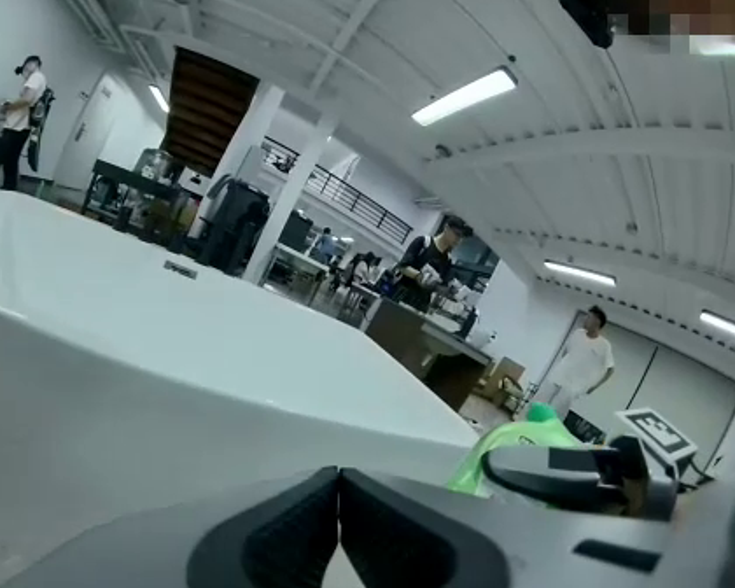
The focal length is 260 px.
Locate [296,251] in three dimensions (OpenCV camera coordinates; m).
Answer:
(-0.961, -0.607, 3.577)

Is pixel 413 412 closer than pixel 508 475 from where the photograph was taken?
No

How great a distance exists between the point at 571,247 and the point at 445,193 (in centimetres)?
214.6

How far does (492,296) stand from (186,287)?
23.082ft

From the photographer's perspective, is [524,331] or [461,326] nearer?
[461,326]

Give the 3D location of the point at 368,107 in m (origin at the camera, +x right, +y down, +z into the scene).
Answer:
(0.064, -2.474, 3.252)

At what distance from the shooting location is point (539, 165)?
2723mm

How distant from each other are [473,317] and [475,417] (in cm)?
224.5

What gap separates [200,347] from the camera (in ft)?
0.975

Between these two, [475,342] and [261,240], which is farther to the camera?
[261,240]

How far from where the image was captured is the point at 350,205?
7208 mm

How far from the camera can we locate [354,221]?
724.7 cm

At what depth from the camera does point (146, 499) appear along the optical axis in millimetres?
211

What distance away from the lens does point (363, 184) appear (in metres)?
7.113

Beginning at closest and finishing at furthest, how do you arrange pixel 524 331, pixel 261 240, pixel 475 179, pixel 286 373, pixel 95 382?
1. pixel 95 382
2. pixel 286 373
3. pixel 261 240
4. pixel 475 179
5. pixel 524 331

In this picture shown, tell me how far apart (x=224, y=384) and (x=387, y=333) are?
1.433 metres

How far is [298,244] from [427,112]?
225.5 cm

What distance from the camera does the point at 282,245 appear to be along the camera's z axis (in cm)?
325.9

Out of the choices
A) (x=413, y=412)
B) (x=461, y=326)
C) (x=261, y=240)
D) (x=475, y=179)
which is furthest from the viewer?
(x=475, y=179)

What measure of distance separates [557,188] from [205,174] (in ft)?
15.434

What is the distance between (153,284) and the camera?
42.9cm

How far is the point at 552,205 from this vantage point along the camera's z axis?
10.616 ft

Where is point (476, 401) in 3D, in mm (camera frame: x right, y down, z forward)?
(1971, 1832, 4296)
